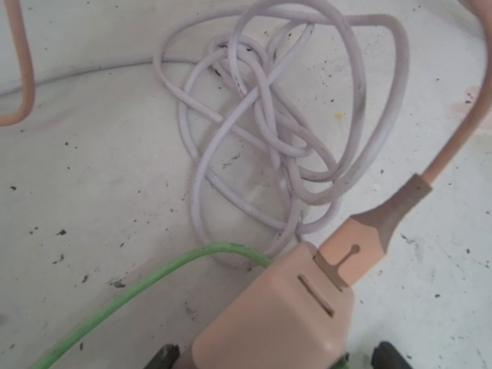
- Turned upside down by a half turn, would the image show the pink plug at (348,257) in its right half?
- No
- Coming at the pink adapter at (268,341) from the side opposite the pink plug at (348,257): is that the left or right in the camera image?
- Left
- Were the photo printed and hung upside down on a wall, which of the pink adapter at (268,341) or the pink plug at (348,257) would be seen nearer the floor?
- The pink plug
